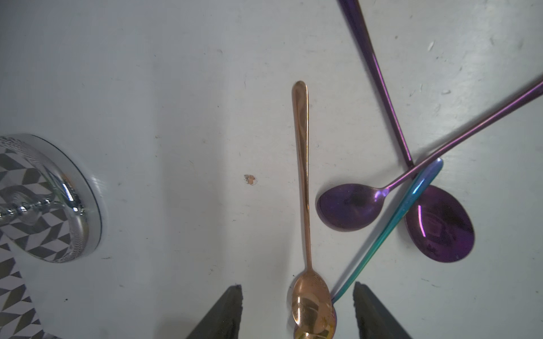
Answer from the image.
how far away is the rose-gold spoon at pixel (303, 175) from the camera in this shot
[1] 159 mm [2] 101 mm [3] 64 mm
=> 1
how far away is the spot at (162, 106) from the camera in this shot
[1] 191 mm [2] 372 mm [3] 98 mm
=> 1
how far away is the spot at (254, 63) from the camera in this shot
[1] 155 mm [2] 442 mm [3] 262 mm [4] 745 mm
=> 1
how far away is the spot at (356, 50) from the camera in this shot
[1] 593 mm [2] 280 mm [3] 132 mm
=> 3
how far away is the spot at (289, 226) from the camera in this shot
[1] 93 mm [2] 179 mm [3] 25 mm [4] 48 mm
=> 2
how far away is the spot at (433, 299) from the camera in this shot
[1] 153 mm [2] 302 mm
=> 1
